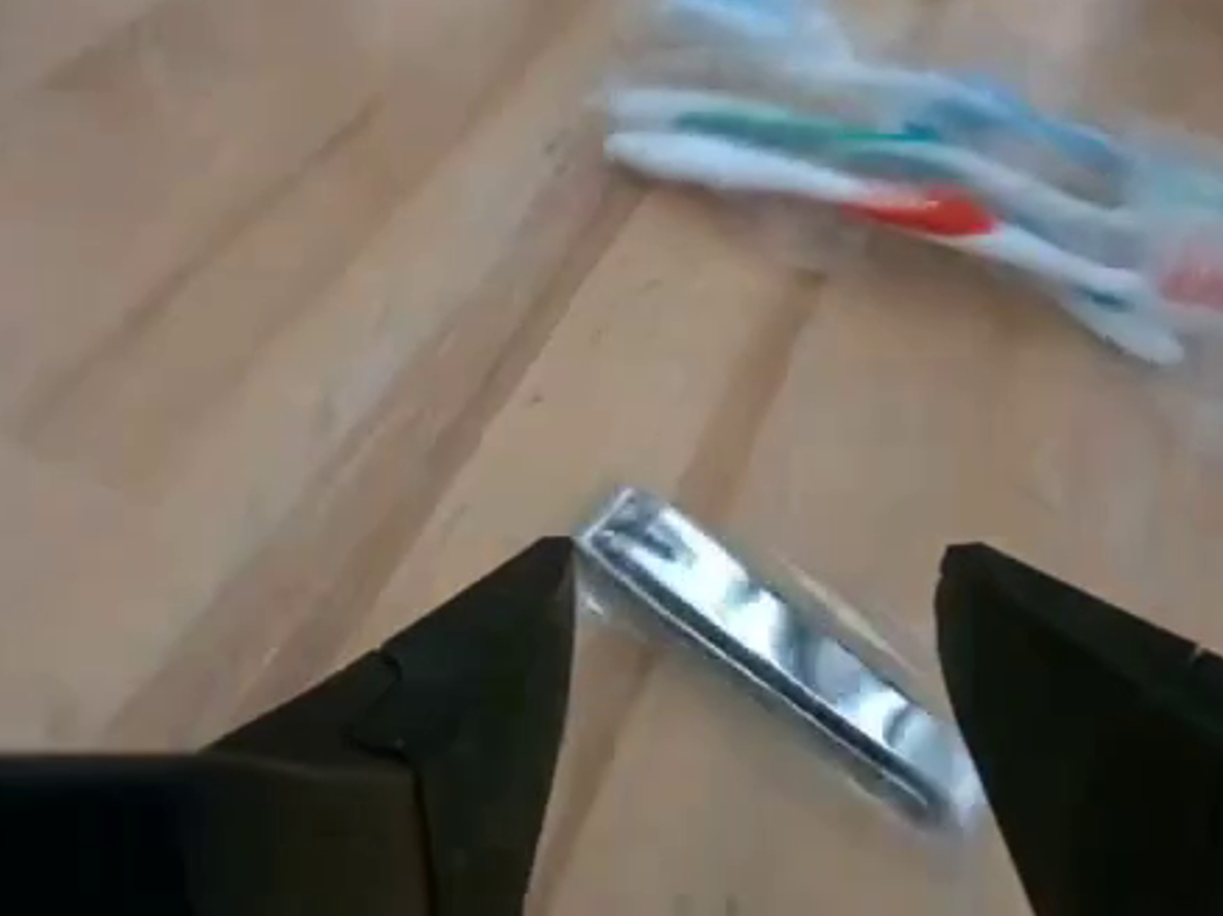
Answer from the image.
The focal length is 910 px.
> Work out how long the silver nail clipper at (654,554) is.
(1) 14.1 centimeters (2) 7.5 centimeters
2
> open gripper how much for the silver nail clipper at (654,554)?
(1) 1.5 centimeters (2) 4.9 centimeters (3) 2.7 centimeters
1
